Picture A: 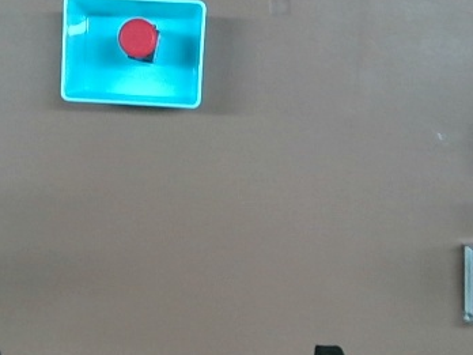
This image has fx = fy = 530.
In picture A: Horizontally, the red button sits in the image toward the left.
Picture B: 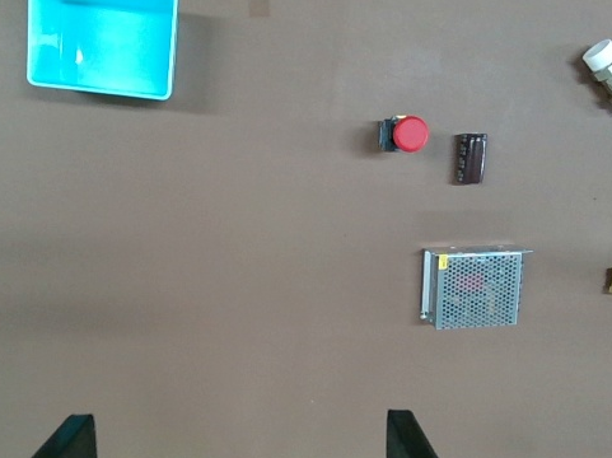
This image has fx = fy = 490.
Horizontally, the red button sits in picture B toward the right.
